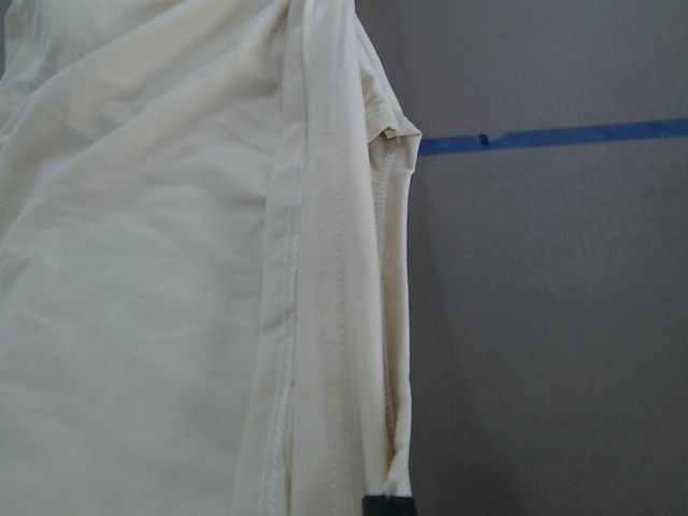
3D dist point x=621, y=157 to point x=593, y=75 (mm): 50
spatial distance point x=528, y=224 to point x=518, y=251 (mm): 14
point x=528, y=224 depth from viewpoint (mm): 222
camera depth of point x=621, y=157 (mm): 227
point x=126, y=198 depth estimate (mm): 277
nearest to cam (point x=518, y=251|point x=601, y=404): point x=601, y=404
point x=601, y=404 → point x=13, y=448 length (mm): 257
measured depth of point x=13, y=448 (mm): 231
